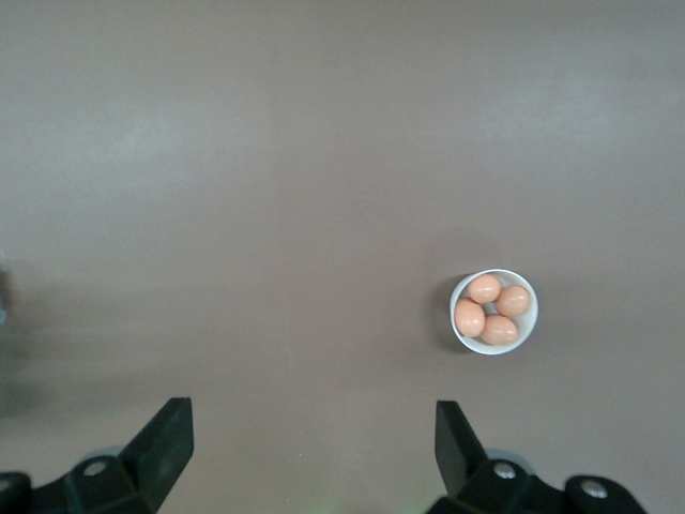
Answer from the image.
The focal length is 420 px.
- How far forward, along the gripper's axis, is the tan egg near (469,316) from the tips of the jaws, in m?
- 0.382 m.
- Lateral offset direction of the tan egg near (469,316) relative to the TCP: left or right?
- Right.
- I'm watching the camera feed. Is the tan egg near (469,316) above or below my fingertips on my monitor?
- Above.
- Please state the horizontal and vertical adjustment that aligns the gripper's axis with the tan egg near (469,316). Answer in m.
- Right by 0.180 m and down by 0.062 m.
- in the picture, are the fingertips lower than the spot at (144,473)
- No.
